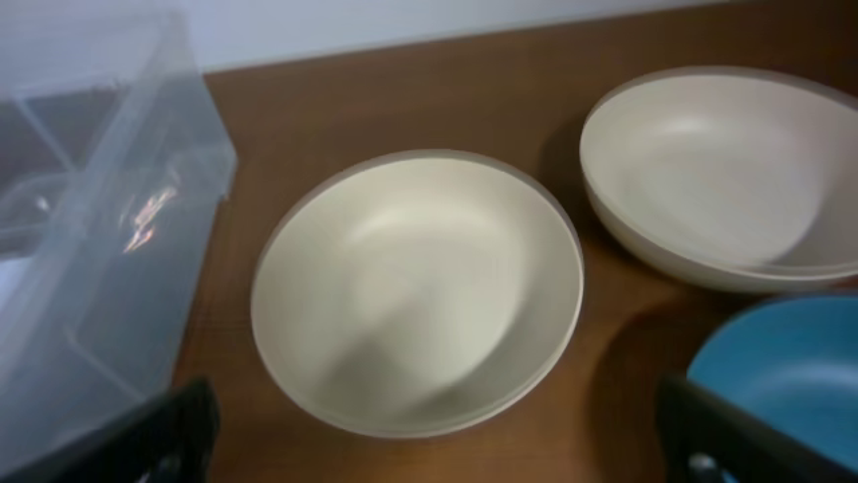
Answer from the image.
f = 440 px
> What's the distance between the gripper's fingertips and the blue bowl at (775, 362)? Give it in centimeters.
24.8 cm.
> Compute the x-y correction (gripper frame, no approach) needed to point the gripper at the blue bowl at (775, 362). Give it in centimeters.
Right 19.6 cm and down 9.2 cm.
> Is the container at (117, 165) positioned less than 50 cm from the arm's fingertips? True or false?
True.
